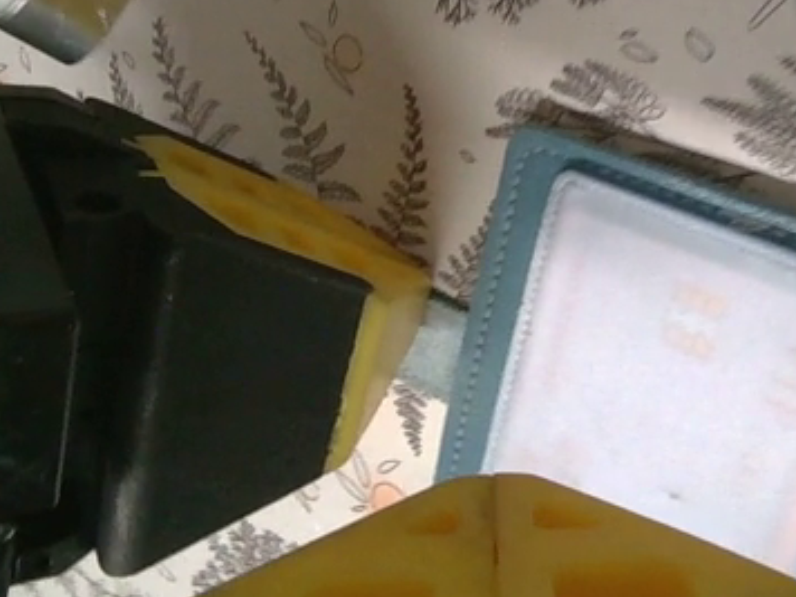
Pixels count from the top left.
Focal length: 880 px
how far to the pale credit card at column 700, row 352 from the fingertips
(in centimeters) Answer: 5.8
